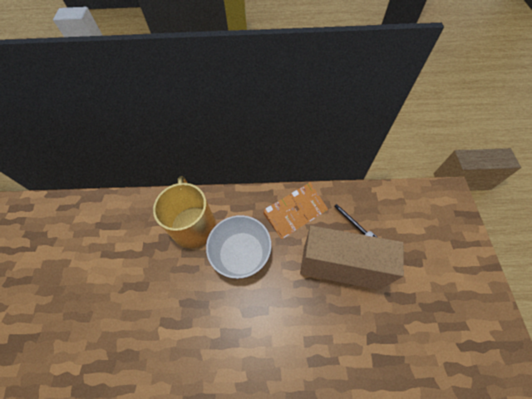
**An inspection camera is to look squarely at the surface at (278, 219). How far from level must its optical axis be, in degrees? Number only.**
72

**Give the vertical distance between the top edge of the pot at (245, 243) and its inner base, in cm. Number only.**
4.6

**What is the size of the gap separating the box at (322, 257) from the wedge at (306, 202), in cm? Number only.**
3.7

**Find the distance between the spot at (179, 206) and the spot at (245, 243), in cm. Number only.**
15.1

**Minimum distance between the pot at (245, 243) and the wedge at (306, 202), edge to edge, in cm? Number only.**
3.3

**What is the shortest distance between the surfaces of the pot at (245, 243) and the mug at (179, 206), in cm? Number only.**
1.2

